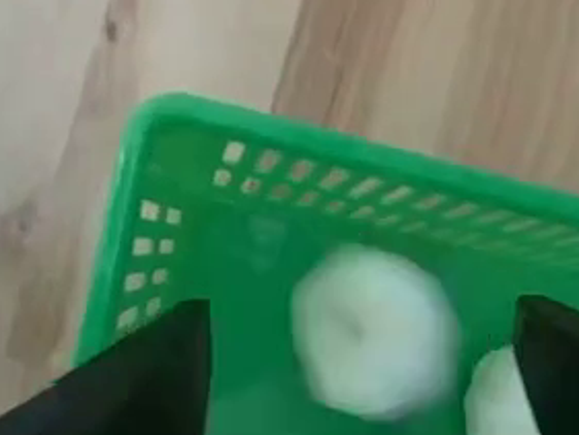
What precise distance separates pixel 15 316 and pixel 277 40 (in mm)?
96

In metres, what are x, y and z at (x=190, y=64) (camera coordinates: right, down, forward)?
(-0.025, -0.039, 0.171)

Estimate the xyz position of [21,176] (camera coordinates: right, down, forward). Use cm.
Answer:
(-6.5, -1.0, 16.4)

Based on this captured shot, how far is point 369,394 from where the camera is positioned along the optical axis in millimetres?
158

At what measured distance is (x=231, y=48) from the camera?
6.82 inches

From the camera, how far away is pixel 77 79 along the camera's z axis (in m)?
0.17

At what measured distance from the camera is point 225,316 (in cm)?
17.1

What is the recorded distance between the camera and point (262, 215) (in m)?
0.17

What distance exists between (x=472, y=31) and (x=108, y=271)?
0.13 m

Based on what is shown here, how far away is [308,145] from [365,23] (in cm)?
7.6

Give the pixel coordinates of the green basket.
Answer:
[250, 192]

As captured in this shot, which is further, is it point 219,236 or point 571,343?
point 219,236

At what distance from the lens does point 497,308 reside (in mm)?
184

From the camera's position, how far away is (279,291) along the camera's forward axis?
0.570 feet

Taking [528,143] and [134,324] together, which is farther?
[528,143]

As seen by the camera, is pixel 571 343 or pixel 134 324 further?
pixel 134 324

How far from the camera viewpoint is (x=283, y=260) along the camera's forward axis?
174mm

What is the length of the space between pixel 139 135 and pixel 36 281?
0.07 m
